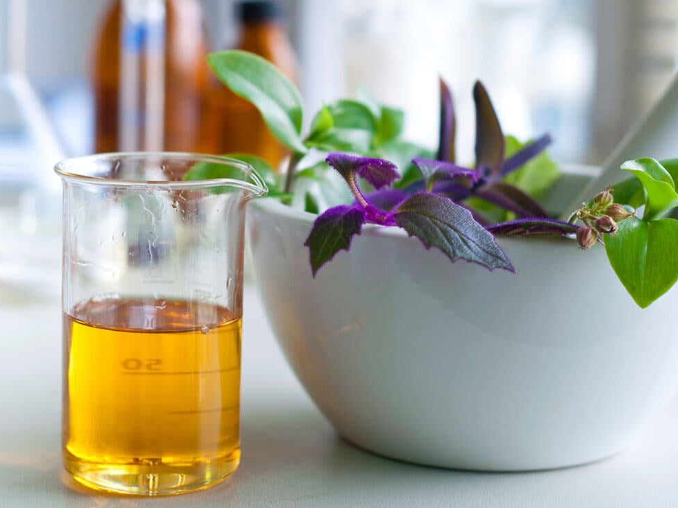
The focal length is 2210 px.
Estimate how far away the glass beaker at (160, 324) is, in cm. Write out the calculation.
Opposite edges: (160, 151), (160, 496)
Actual size ≈ 9.1 cm
Size in the image = 496 − 151 = 345 px
Distance = focal length × actual size / size in the image = 2210 × 9.1 / 345 = 58.3 cm
